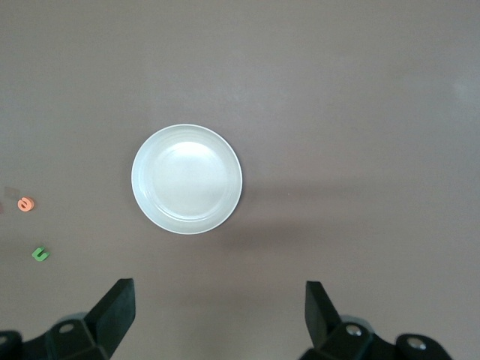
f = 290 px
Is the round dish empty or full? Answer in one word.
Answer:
Empty
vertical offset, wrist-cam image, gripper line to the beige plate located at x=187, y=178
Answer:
Up 0.9 inches
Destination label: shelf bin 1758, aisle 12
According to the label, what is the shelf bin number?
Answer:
Bin 1758
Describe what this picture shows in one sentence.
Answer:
A white plate sits on a plain greyish surface, with a small orange object and a small green object to its left and black gripper parts at the bottom edge.
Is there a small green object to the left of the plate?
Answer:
Yes, there is.
